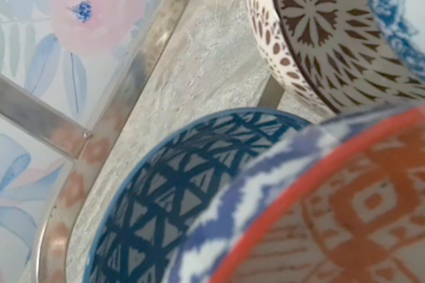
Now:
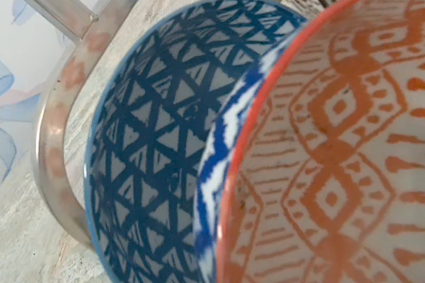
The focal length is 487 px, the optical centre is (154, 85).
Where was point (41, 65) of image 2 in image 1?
hidden
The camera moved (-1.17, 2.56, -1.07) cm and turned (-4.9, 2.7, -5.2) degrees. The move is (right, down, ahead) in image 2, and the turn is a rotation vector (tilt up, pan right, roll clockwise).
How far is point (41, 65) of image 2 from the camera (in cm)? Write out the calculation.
Match in image 1: hidden, so can't triangulate
Estimated depth ≈ 64.9 cm
